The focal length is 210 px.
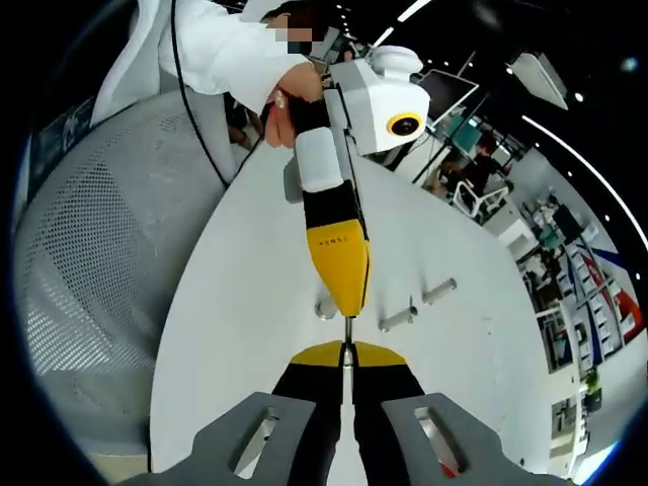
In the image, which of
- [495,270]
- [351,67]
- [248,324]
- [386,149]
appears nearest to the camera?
[351,67]

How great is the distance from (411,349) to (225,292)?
0.260 meters

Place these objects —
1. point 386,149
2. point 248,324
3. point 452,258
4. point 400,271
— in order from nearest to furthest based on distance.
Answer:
point 386,149
point 248,324
point 400,271
point 452,258

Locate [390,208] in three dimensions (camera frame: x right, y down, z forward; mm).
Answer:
(121, -89, 473)

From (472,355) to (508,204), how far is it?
11.423ft

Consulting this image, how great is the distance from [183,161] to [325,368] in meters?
0.287

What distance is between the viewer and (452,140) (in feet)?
4.892

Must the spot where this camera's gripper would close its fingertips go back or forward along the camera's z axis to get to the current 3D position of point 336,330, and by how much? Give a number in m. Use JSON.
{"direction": "forward", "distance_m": 0.120}

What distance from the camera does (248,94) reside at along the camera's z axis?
0.455ft

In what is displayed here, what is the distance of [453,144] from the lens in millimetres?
1507

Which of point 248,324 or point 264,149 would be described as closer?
point 248,324

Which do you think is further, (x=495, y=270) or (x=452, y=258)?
(x=495, y=270)

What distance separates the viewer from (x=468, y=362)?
0.989 feet

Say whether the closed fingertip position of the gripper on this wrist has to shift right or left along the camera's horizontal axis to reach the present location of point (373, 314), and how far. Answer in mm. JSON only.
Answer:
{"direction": "right", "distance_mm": 45}

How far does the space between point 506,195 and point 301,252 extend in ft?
13.309

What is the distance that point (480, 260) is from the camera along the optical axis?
57.0cm

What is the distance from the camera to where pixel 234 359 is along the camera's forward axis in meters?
0.174

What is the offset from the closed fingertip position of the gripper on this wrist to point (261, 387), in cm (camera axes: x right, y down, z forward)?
(-7.9, 7.7, 4.3)

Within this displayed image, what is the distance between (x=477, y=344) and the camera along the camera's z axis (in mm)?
341

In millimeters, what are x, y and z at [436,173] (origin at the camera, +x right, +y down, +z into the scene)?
(1063, -786, 2019)

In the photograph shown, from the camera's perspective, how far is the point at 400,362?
0.262 ft

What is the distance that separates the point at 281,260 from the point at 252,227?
6.5 cm

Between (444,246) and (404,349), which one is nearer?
(404,349)

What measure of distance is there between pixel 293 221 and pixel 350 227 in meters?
0.231

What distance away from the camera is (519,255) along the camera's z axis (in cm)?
278.5

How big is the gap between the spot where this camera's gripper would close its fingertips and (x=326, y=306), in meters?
0.119

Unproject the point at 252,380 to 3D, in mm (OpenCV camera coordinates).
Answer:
(-84, 131, 170)
